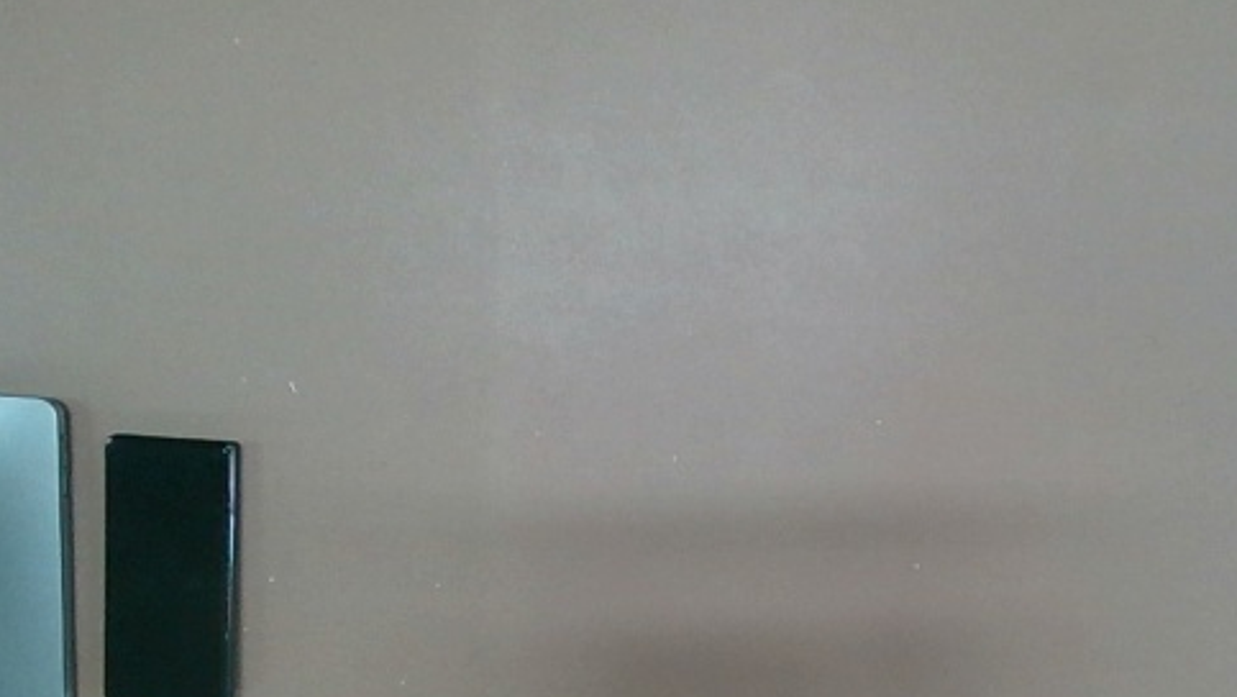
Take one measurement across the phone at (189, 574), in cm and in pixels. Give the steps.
True size ≈ 7.5 cm
Edges: (106, 574), (236, 574)
Size in the image = 236 − 106 = 130 px
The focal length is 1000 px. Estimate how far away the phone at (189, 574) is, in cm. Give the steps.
Distance from the camera = focal length × true size ÷ size in the image = 1000 × 7.5 ÷ 130 = 57.7 cm
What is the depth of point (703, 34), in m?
0.536
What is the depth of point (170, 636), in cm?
56.7
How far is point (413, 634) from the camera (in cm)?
57.5
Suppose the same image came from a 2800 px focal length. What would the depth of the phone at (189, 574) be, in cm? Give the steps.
Distance from the camera = focal length × true size ÷ size in the image = 2800 × 7.5 ÷ 130 = 161.5 cm
